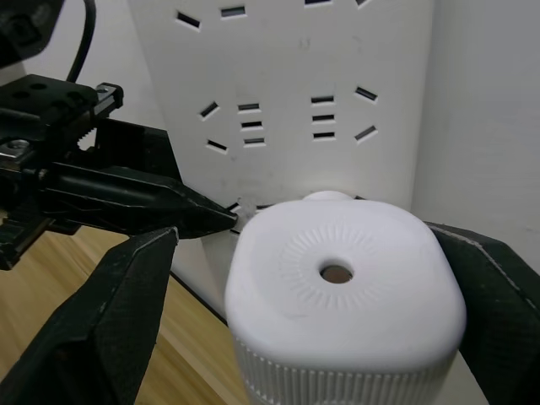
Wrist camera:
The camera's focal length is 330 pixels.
Query: Point to the mosquito repellent heater, then give the depth in cm. If it isn't there, say "null".
Result: 342,291, 7.5 cm
Query: Estimate the real-world distance between the point at 400,239 and the point at 294,153. Use cm.
Result: 4.7
